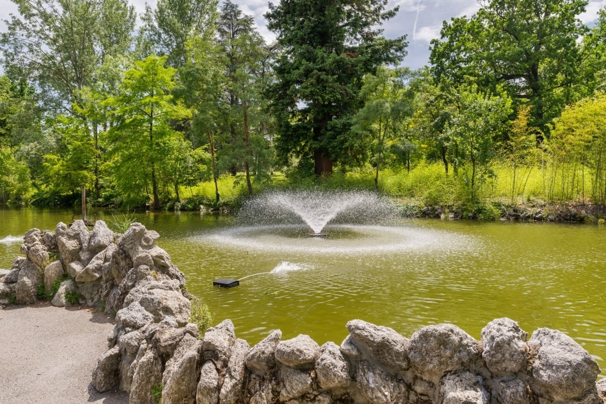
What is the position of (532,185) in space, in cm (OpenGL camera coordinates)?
(1117, 81, -1869)

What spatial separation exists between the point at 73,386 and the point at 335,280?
4671mm

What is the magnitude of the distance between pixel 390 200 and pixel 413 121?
7270mm

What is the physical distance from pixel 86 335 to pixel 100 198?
2721 cm

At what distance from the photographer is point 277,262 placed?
9039 mm

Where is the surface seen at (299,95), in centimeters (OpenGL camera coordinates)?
(-19, 627, -2258)

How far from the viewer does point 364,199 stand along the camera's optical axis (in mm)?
21266

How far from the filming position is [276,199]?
73.9 feet

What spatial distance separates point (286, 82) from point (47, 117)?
2152cm

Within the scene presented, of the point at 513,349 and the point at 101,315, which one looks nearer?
the point at 513,349

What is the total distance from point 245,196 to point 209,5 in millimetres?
22905

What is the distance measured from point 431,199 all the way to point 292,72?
1047 centimetres

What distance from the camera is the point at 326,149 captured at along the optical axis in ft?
75.9

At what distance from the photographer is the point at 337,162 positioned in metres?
25.2

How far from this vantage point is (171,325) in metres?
4.01

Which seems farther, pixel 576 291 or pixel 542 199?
pixel 542 199

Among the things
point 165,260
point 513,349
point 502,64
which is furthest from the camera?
point 502,64

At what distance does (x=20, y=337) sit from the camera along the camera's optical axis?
16.8 feet

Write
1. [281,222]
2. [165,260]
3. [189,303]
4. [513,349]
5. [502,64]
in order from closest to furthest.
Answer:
[513,349]
[189,303]
[165,260]
[281,222]
[502,64]

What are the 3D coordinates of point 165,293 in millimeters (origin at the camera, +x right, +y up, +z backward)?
(-1755, -1170, -4895)

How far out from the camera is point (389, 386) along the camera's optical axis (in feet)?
10.4

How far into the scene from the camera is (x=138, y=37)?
35.8 meters

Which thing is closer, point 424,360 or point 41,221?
point 424,360
